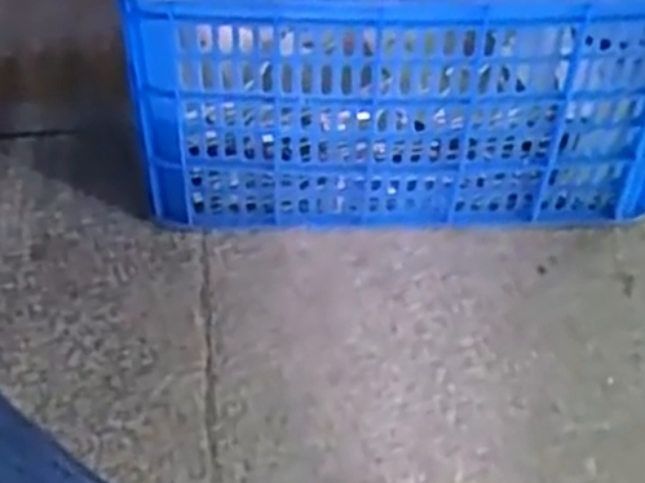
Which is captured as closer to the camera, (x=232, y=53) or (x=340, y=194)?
(x=232, y=53)

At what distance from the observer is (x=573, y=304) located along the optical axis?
857 millimetres

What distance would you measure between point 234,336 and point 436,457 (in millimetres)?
190

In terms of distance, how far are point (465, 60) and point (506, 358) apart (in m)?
0.244

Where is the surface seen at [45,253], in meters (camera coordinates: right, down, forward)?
(-0.240, 0.010, 0.871)

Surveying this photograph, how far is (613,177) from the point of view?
2.868ft

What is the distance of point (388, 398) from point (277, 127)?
23.5cm

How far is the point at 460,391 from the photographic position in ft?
2.609

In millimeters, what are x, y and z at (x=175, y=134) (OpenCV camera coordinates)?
(-120, -87, 813)

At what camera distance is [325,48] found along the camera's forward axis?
0.749 m

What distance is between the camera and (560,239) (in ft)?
2.976

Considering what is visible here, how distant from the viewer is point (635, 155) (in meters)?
0.853

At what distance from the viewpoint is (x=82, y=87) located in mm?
1022

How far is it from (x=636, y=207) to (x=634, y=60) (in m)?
0.177

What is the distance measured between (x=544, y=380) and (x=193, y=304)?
0.296m

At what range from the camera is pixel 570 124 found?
82.2 cm

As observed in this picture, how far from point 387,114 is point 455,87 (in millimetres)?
60

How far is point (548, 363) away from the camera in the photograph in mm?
813

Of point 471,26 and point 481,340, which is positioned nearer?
point 471,26

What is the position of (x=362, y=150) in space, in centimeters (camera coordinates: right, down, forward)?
(3.4, -7.6, 83.4)

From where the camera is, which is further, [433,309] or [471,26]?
[433,309]
